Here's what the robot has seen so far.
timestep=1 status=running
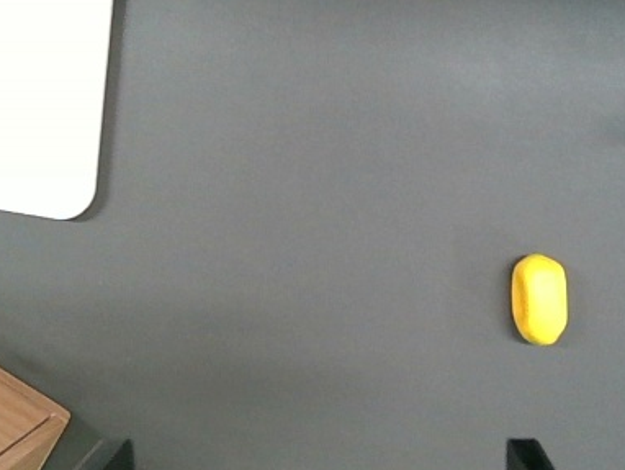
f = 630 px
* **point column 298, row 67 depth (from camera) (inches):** 22.4
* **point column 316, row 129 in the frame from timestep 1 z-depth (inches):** 22.6
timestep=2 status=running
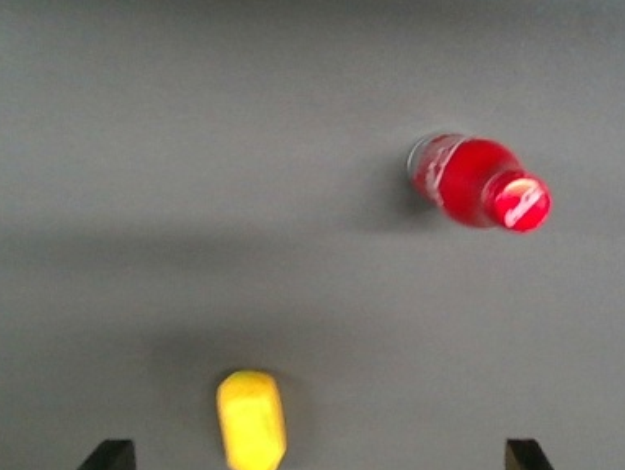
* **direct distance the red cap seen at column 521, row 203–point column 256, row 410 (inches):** 10.0
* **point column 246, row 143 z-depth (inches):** 17.7
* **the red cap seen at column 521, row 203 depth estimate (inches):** 10.9
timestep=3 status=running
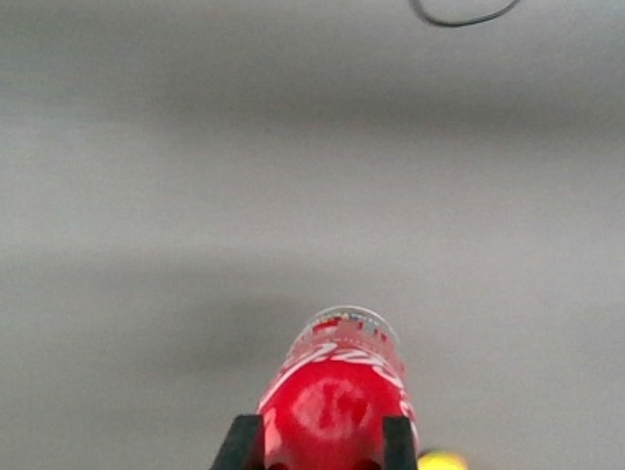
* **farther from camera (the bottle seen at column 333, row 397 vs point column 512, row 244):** point column 512, row 244
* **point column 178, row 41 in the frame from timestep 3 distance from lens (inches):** 19.5
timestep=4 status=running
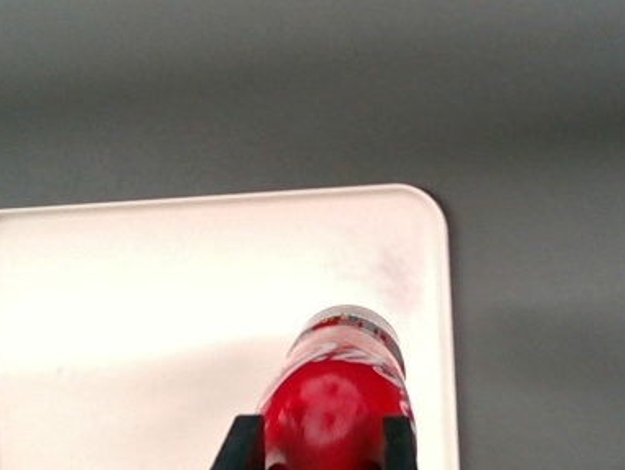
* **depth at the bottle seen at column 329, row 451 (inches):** 5.8
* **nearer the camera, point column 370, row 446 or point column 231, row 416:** point column 370, row 446
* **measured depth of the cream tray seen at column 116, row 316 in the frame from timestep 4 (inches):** 19.2
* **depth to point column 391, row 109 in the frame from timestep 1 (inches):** 22.2
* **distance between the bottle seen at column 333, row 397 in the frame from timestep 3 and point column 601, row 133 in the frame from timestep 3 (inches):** 15.7
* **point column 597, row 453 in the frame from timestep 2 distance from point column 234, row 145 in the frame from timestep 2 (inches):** 15.0
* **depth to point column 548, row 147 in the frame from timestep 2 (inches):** 17.9
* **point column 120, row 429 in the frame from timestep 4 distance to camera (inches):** 19.3
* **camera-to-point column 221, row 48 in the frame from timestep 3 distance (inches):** 19.4
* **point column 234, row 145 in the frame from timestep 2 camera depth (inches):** 17.7
